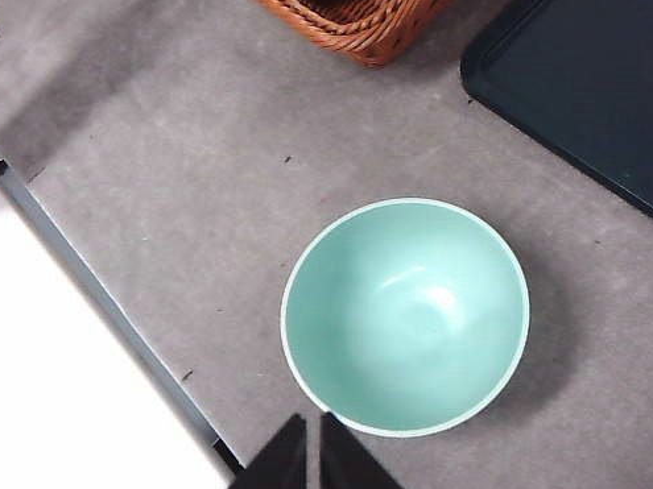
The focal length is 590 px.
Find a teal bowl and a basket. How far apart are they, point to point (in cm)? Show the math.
Teal bowl: pixel (406, 298), depth ≈ 33.9 cm
Basket: pixel (371, 23), depth ≈ 33.7 cm
Gap across the image ≈ 15.7 cm
Depth gap = 33.9 - 33.7 = 0.2 cm
Straight-line distance = √(gap across the image² + depth gap²) = √(15.7² + 0.2²) = 15.7 cm
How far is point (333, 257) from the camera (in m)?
0.32
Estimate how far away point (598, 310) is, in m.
0.31
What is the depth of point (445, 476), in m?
0.31
